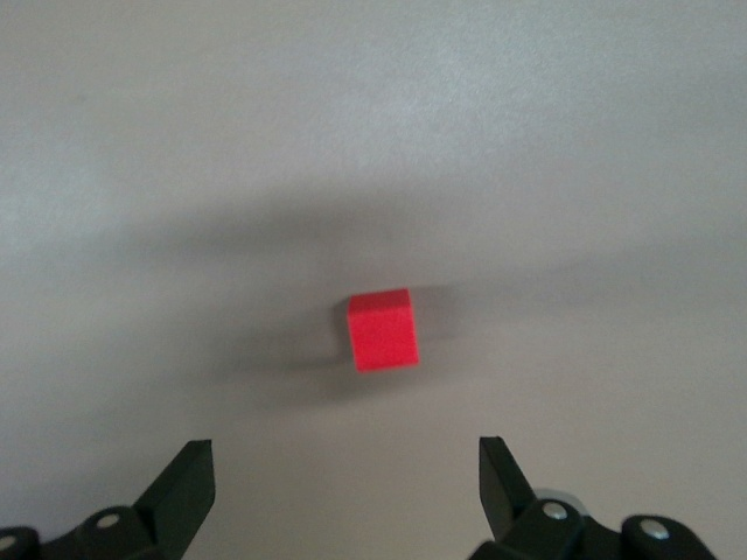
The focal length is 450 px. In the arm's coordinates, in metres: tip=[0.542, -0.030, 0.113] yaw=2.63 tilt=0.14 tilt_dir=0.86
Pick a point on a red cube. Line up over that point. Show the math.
Red cube: pixel (379, 317)
Where the gripper would land: (359, 349)
Error right in the picture: about 0.012 m
Error up in the picture: about 0.018 m
Picture right, in the arm's axes = (cos(yaw), sin(yaw)) = (cos(2.63), sin(2.63)) = (-0.872, 0.490)
Picture up, in the arm's axes = (-sin(yaw), cos(yaw)) = (-0.490, -0.872)
Move = error right * picture right + error up * picture up = 0.012 * (-0.872, 0.490) + 0.018 * (-0.490, -0.872) = (-0.019, -0.010) m
New position = tip + move = (0.542, -0.030) + (-0.019, -0.010) = (0.523, -0.040) m
Length of the move = sqrt((-0.019)^2 + (-0.010)^2) = 0.021 m
Lined up before moving (within 0.02 m)? 0.021 >= 0.02, so no
